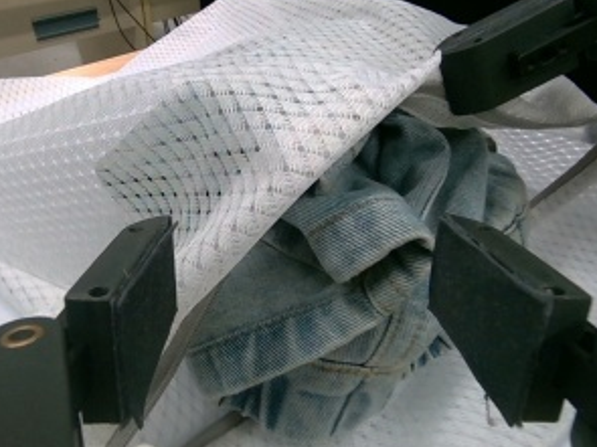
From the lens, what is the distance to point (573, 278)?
0.261 meters

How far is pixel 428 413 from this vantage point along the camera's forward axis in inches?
7.48

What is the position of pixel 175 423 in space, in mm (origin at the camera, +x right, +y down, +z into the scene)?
(-50, 81, 172)

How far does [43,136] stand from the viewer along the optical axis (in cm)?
19.2

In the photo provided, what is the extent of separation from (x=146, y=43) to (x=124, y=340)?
1.648 metres

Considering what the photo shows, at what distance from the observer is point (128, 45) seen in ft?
4.783

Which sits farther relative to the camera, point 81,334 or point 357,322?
point 357,322

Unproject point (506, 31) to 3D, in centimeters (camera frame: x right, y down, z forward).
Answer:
(6.1, -5.7, 13.5)

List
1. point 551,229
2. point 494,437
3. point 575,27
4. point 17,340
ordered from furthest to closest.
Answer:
point 551,229, point 494,437, point 575,27, point 17,340

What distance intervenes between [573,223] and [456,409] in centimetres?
17.0

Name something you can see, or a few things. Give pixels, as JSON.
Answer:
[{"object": "denim", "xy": [357, 282]}, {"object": "mesh", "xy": [164, 110]}]

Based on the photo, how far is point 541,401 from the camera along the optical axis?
2.90 inches

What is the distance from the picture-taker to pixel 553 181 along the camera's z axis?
0.323 meters

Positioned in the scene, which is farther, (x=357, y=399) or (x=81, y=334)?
(x=357, y=399)

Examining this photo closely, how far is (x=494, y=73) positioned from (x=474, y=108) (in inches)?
0.52

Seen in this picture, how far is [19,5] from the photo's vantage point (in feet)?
3.829

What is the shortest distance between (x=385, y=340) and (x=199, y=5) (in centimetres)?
168.1

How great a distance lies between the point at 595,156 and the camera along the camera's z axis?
33.4cm
